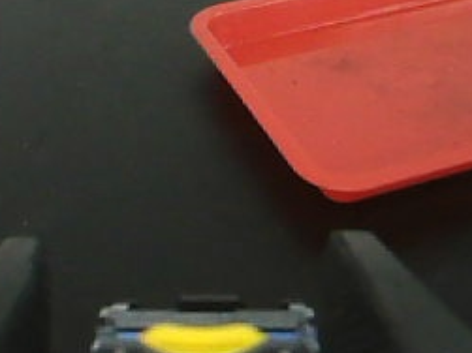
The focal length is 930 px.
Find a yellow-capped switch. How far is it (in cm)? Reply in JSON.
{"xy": [232, 340], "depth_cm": 11.0}
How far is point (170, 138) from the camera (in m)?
0.67
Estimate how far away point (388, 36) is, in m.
0.78
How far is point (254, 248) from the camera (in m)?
0.57
